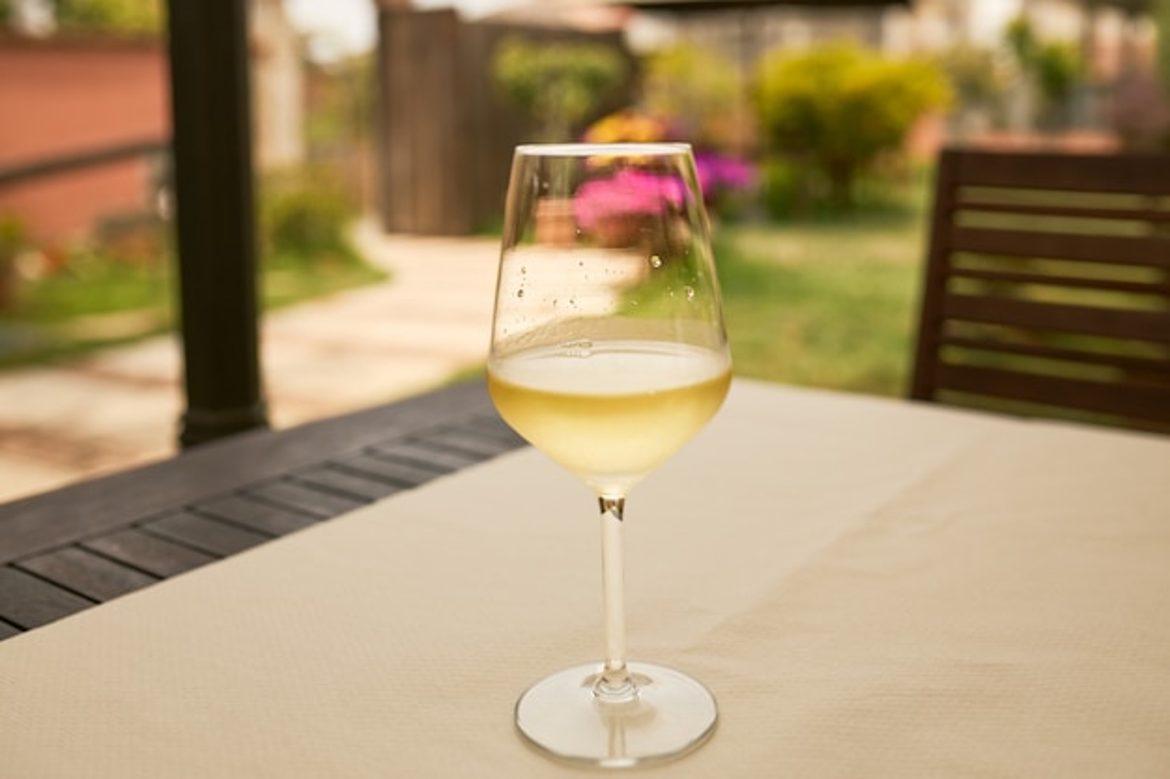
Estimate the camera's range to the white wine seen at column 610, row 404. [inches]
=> 27.6
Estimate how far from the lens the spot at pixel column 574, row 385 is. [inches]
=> 27.7
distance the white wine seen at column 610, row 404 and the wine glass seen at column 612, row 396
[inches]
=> 0.1
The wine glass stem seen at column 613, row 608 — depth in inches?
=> 28.0
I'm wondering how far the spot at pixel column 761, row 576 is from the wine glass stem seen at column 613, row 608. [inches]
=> 3.2
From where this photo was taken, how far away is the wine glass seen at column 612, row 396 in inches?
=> 27.6
